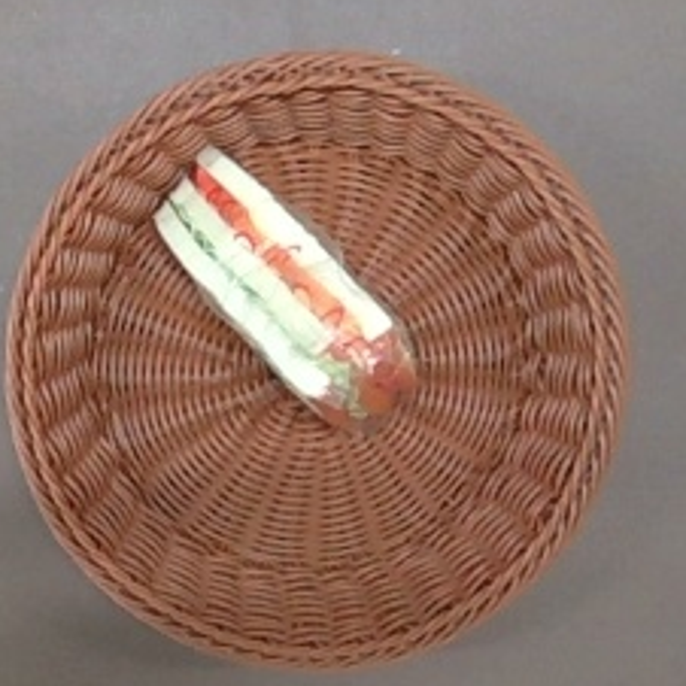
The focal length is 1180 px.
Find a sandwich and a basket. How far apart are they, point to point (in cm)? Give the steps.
Sandwich: at (289, 289), depth ≈ 49.7 cm
Basket: at (171, 511), depth ≈ 61.3 cm
Gap across the image ≈ 11.3 cm
Depth gap = 61.3 − 49.7 = 11.6 cm
Total distance = √(gap across the image² + depth gap²) = √(11.3² + 11.6²) = 16.2 cm
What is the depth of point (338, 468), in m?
0.610
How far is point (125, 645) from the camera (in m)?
0.643
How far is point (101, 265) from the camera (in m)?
0.576
